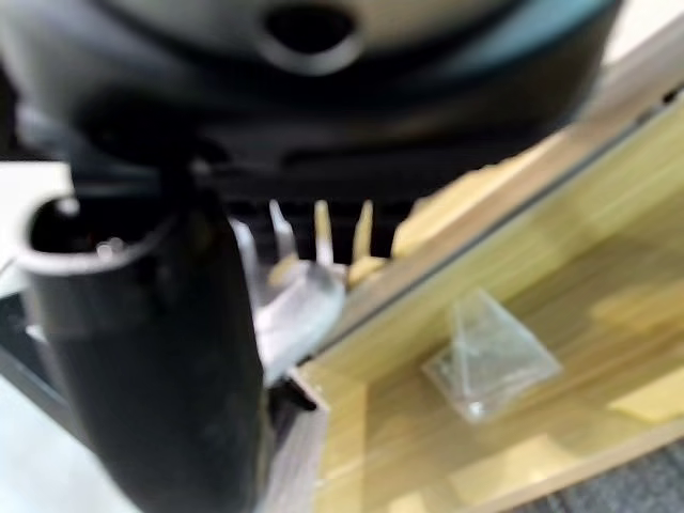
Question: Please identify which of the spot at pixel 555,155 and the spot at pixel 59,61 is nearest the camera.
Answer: spot at pixel 59,61

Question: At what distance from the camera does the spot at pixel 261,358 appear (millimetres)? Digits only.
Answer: 80

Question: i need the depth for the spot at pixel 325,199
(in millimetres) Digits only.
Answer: 65

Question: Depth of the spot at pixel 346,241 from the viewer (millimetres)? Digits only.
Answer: 123

